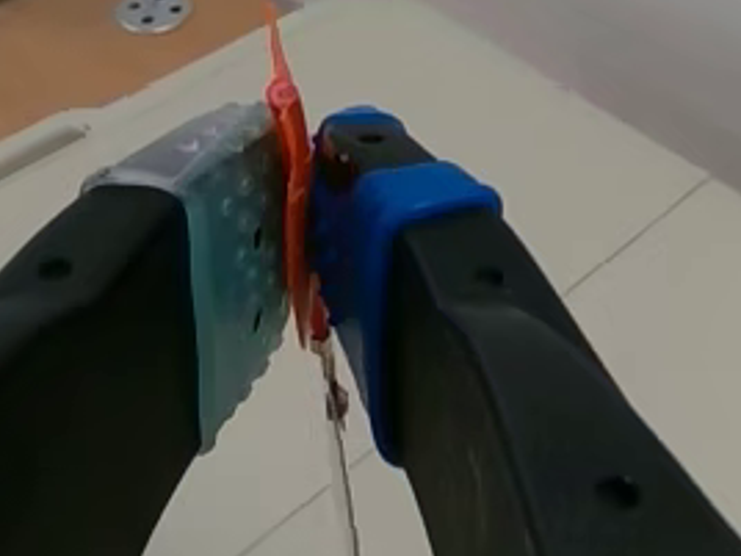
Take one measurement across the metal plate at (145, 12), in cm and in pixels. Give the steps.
Physical size ≈ 7.3 cm
Edge pixels: (117, 11), (192, 11)
Size in the image = 192 - 117 = 75 px
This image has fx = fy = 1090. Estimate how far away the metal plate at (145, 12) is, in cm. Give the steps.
Depth = focal length × physical size / size in the image = 1090 × 7.3 / 75 = 106.1 cm
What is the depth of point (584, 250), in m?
0.530
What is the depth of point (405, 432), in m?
0.102
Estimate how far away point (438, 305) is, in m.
0.088
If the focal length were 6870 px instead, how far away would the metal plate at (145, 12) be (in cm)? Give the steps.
Depth = focal length × physical size / size in the image = 6870 × 7.3 / 75 = 668.7 cm
